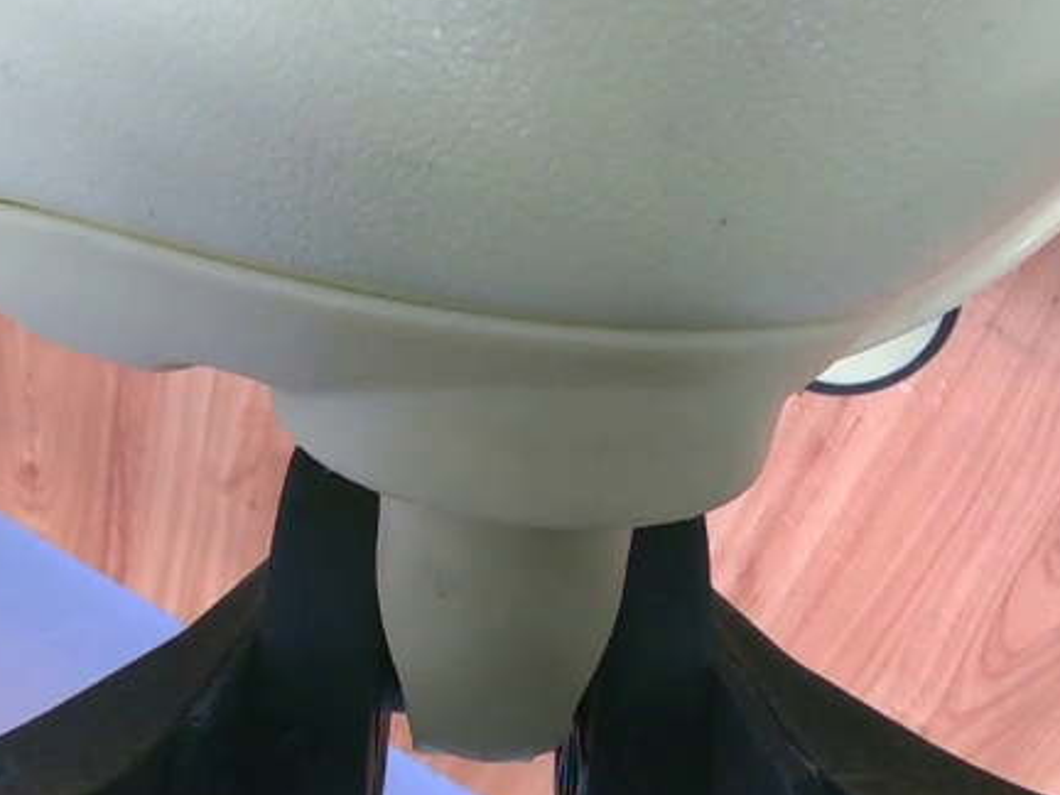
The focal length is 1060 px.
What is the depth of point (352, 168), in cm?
5.9
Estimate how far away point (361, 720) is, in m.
0.102
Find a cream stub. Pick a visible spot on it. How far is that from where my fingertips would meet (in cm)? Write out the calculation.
Where the fingertips would meet: at (504, 575), depth ≈ 14.9 cm
Cream stub: at (491, 582), depth ≈ 9.0 cm
Ahead = object depth - fingertip depth = 9.0 - 14.9 = -5.9 cm
Right of the fingertips ≈ -0.1 cm
Down from the fingertips ≈ -0.7 cm
Total distance = √(ahead² + right² + down²) = √((-5.9)² + (-0.1)² + (-0.7)²) = 5.9 cm
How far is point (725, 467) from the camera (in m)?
0.079
